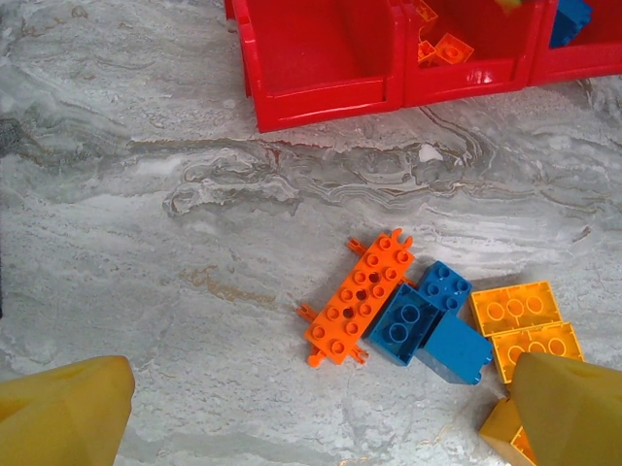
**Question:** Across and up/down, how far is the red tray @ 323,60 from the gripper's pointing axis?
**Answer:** right by 2 millimeters; up by 65 millimeters

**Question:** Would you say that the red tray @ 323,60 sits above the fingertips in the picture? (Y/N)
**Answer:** Y

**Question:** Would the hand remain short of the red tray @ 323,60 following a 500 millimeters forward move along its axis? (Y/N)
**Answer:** N

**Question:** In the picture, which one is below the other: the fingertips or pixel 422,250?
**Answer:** the fingertips

